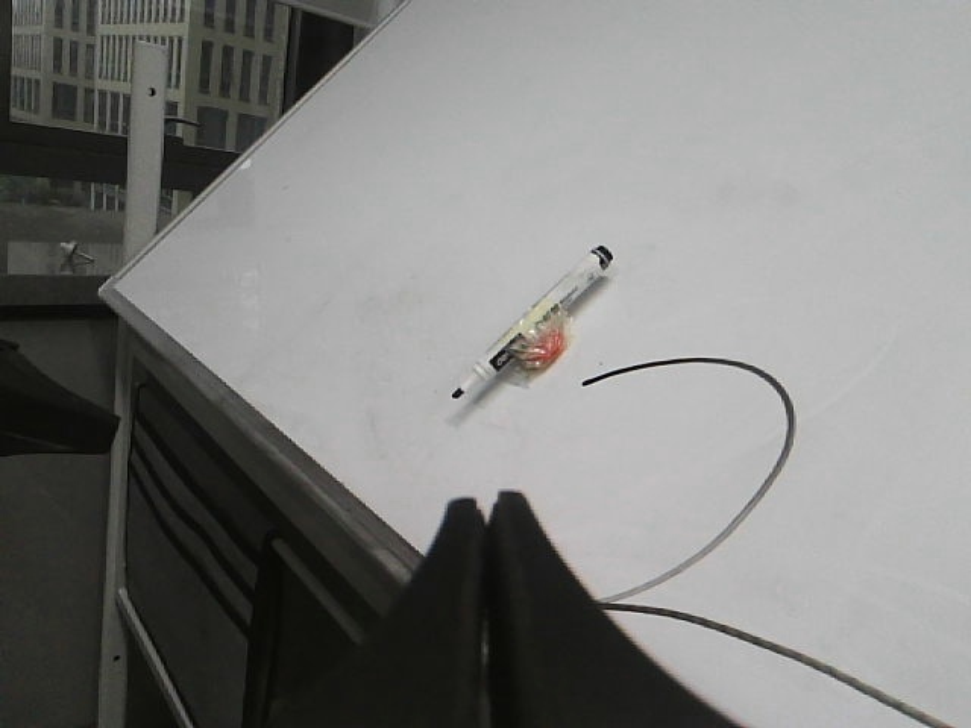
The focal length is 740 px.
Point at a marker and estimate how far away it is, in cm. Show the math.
Position in the image: (587, 272)
Endpoints: (453, 398), (608, 251)
Size in the image = √((608 - 453)² + (398 - 251)²) = 214 px
True size ≈ 13.7 cm
Depth = focal length · true size / size in the image = 740 · 13.7 / 214 = 47.4 cm
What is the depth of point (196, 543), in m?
0.772
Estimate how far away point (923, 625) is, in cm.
29.1
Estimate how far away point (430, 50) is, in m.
0.862
